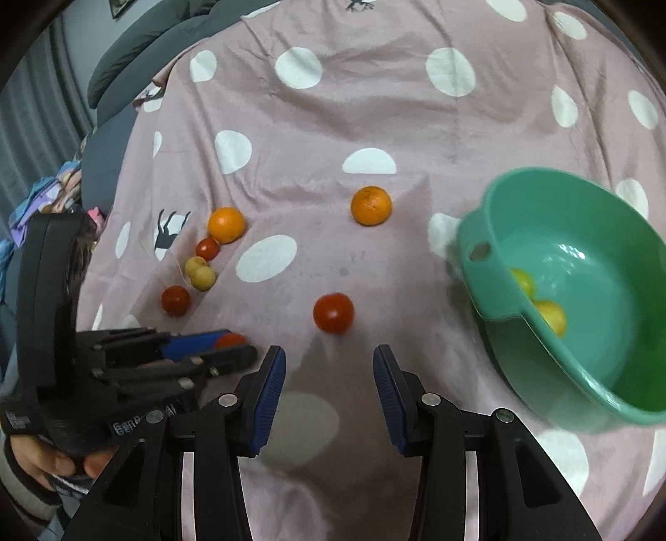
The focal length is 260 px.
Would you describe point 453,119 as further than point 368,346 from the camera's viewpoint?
Yes

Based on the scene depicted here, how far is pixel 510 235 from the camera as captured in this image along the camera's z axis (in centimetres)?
16.5

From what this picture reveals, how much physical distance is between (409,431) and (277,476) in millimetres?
84

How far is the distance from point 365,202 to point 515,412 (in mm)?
212

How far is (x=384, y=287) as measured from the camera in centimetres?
19.2

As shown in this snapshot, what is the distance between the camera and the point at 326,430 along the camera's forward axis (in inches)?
4.76

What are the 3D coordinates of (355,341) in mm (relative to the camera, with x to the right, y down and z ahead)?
(16, 37, 167)

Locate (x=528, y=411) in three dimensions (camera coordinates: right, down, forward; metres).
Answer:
(0.117, 0.075, 0.105)

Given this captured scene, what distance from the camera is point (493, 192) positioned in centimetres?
12.7

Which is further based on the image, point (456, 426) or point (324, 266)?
point (324, 266)

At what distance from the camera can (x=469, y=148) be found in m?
0.264

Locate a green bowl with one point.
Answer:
[583,375]

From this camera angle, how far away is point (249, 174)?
304 mm

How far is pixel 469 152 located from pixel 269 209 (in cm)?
27.4

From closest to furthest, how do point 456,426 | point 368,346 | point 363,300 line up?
point 456,426 → point 368,346 → point 363,300

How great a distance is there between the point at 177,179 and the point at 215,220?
12.3cm

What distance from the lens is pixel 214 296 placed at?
232 millimetres

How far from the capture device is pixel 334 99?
0.264 meters
